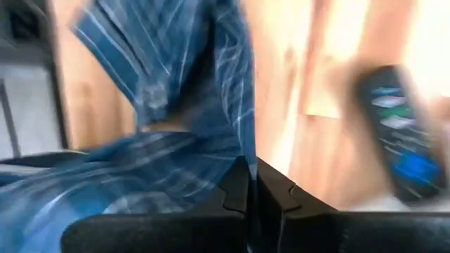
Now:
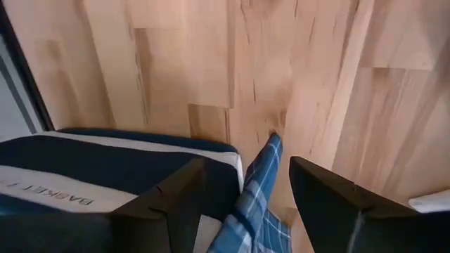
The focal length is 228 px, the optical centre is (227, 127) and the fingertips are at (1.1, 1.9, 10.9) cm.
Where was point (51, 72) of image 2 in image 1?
[81, 105]
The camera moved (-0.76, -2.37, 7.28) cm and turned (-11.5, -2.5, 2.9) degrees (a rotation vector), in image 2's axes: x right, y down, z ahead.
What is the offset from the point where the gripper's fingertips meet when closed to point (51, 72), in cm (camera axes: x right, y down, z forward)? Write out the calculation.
Same point in image 1: (81, 105)
Lens distortion: small
With the camera's turn undone = (81, 105) rotated by (11.5, 2.5, -2.9) degrees = (88, 66)
Disparity in x = 88 - 51 = 37 px
Pixels from centre = 88 - 227 = -139 px
Depth = (focal length × move right - pixels from centre × move ahead) / disparity = (228 × (-0.76) - (-139) × 7.28) / 37 = (-173.28 - (-1011.92)) / 37 = 838.64 / 37 = 22.7 cm
Right of the camera ≈ -17.8 cm
Down from the camera ≈ -5.6 cm
Offset = (right, down, depth) - fingertips = (-17.8, -5.6, 22.7) - (1.1, 1.9, 10.9) = (-18.9, -7.5, 11.8) cm
If I closed now, would that point be between the fingertips? no
